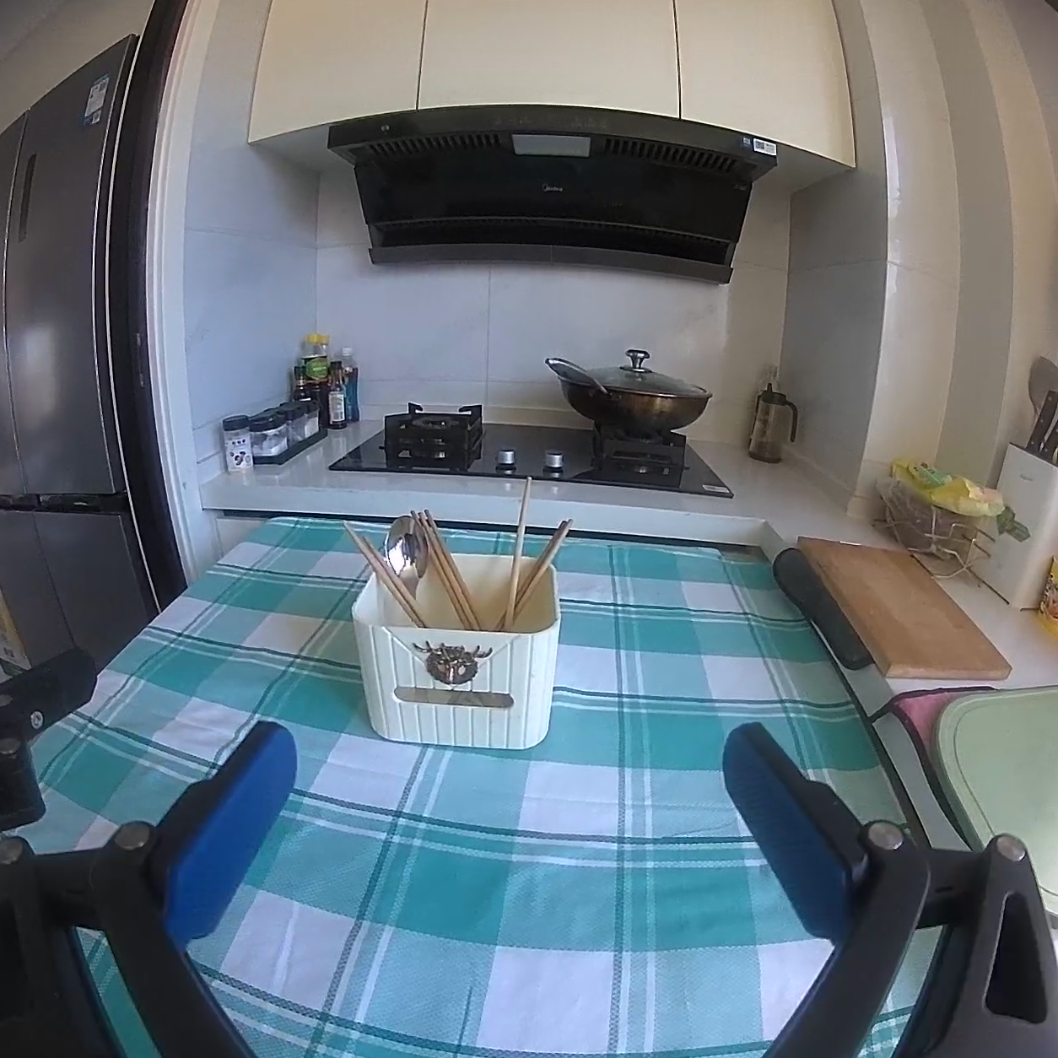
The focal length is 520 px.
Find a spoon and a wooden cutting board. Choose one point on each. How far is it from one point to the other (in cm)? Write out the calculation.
Spoon: pixel (406, 548), depth ≈ 47.0 cm
Wooden cutting board: pixel (912, 628), depth ≈ 46.0 cm
Offset across the image ≈ 56.5 cm
Depth offset = 47.0 - 46.0 = 1.0 cm
Distance = sqrt(offset across the image^2 + depth offset^2) = sqrt(56.5^2 + 1.0^2) = 56.5 cm
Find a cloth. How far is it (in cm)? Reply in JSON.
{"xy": [574, 910], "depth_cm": 29.6}
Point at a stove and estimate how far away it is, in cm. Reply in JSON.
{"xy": [429, 442], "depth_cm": 104.2}
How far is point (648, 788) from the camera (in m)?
0.396
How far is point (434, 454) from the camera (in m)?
1.026
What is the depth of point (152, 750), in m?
0.383
